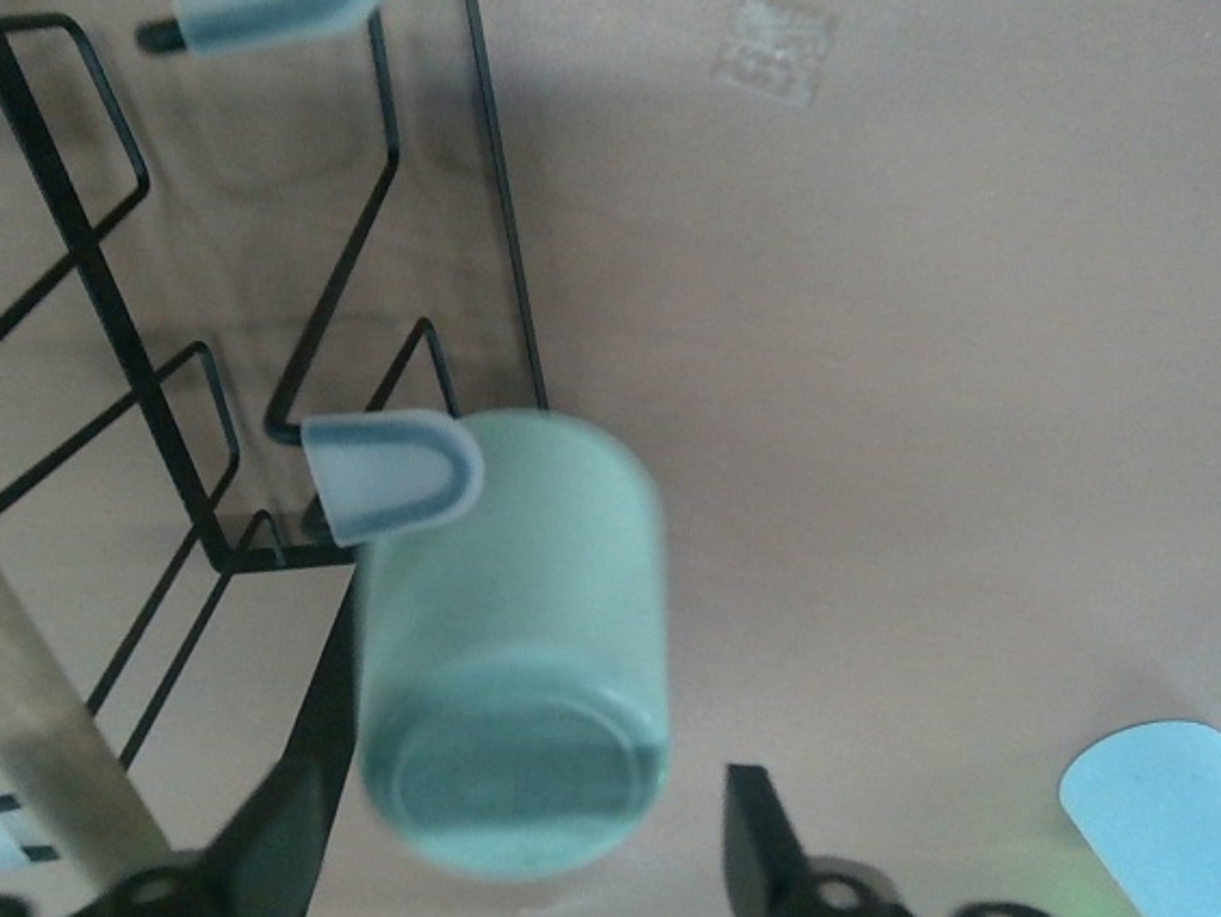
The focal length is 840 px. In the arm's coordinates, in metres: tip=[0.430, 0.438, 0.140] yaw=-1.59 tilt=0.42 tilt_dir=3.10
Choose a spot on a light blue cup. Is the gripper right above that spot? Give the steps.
Light blue cup: pixel (514, 713)
Spot straight below the gripper: (528, 790)
Gap right in the image ≈ -0.002 m
Gap up in the image ≈ 0.020 m
Image right, in the arm's axes = (cos(yaw), sin(yaw)) = (cos(-1.59), sin(-1.59)) = (-0.019, -1.000)
Image up, in the arm's axes = (-sin(yaw), cos(yaw)) = (1.000, -0.019)
Move = gap right × image right + gap up × image up = -0.002 × (-0.019, -1.000) + 0.020 × (1.000, -0.019) = (0.020, 0.002) m
Target = tip + move = (0.430, 0.438) + (0.020, 0.002) = (0.450, 0.440) m
Distance to move = √(0.020² + 0.002²) = 0.02010 m
Lined up (within 0.02 m)? 0.02010 ≥ 0.02, so no
